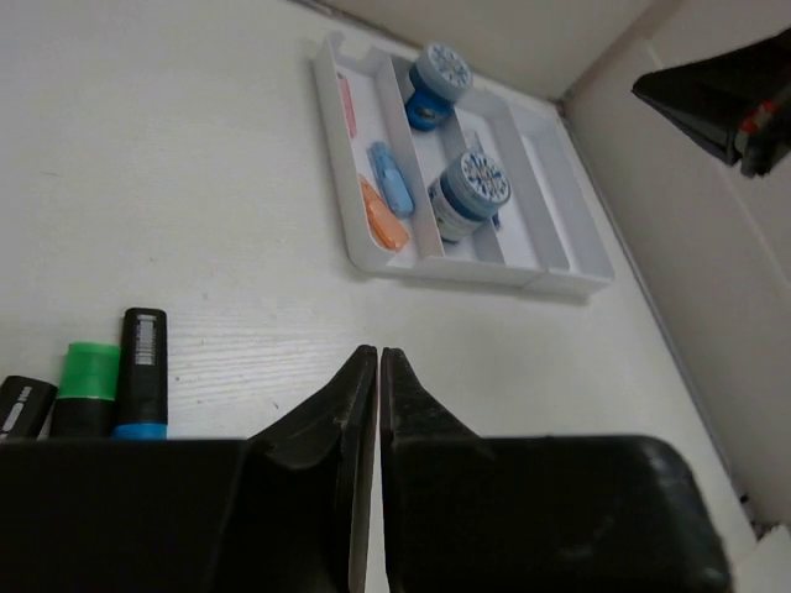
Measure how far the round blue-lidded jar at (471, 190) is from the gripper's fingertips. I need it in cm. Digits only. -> 32.3
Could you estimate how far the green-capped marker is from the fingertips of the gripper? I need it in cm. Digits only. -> 19.4
